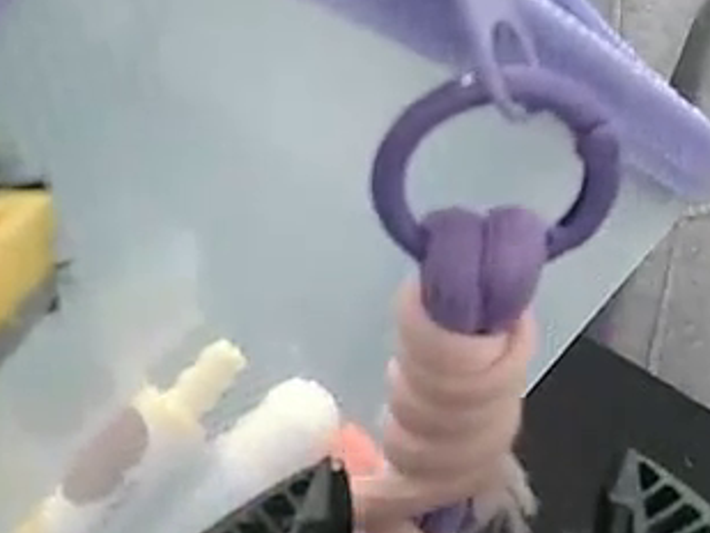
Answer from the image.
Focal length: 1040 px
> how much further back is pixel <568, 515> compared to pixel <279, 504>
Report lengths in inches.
Approx. 8.3 inches
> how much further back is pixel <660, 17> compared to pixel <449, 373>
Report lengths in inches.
Approx. 16.3 inches
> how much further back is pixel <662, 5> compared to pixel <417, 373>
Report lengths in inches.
Approx. 16.2 inches
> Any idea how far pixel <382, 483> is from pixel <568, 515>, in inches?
Approx. 8.5 inches
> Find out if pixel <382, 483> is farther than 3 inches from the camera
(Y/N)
Y
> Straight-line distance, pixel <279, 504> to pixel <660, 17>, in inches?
Approx. 18.8 inches
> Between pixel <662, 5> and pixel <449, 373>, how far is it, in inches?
Approx. 18.2 inches
